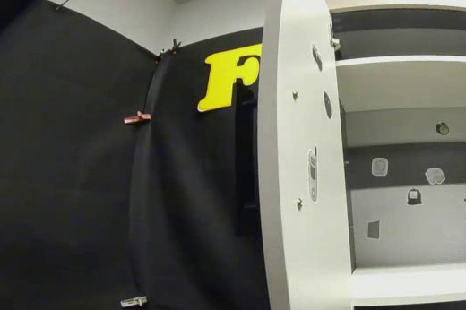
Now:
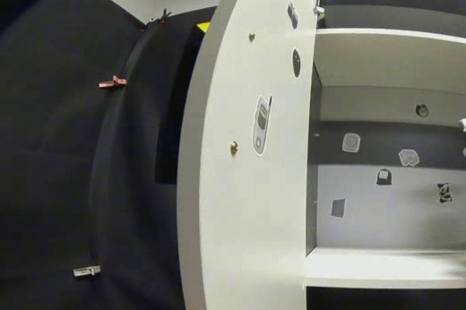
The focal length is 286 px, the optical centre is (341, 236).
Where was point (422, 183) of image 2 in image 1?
[450, 199]
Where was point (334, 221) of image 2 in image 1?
[371, 243]
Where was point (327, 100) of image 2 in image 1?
[351, 126]
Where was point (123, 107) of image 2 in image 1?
[152, 142]
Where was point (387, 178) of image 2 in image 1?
[417, 198]
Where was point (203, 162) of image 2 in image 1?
[281, 219]
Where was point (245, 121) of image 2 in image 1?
[303, 176]
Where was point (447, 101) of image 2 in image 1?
[464, 117]
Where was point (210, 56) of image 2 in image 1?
[267, 124]
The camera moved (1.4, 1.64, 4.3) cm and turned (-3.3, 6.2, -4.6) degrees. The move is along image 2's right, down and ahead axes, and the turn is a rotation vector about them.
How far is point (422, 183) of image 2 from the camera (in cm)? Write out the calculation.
Same point in image 1: (450, 199)
Lens distortion: too large to triangulate
Estimated depth: about 62.1 cm
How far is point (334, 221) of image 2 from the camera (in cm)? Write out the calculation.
Same point in image 1: (371, 243)
Lens distortion: small
Corrected for the turn = (371, 243) rotated by (3.3, -6.2, 4.6) degrees = (340, 228)
Disparity in y = 228 - 221 = 7 px, too small to triangulate
Estimated depth: about 64.5 cm
